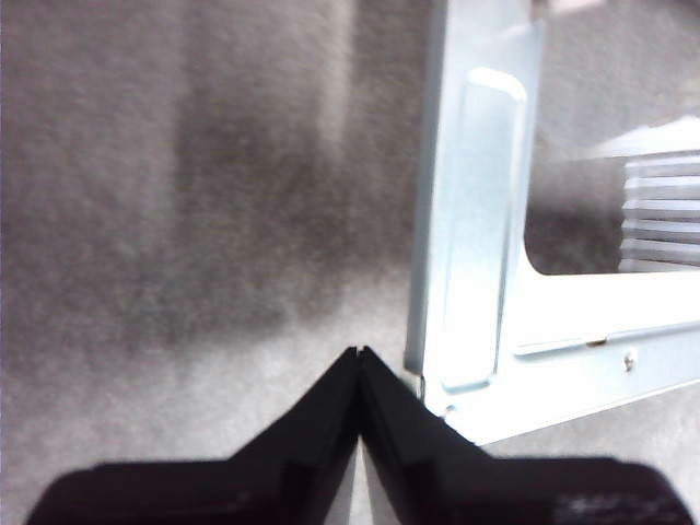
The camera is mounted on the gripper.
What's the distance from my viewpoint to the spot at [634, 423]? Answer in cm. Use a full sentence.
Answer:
The spot at [634, 423] sits 26.3 cm from the camera.
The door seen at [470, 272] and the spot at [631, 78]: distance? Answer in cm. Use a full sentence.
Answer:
The real-world distance between the door seen at [470, 272] and the spot at [631, 78] is approximately 15.4 cm.
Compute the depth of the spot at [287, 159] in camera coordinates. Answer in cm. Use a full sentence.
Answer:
The spot at [287, 159] sits 13.3 cm from the camera.
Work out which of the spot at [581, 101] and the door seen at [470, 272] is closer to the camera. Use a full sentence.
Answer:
Checking the spot at [581, 101] against the door seen at [470, 272], the one with less depth is the door seen at [470, 272].
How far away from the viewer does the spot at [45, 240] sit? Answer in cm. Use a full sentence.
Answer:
In camera coordinates, the spot at [45, 240] has a depth of 10.6 cm.
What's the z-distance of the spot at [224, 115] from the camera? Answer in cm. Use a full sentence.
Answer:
The depth of the spot at [224, 115] is 12.2 cm.
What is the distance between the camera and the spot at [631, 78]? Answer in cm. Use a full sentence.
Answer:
Relative to the camera, the spot at [631, 78] sits at a depth of 20.9 cm.
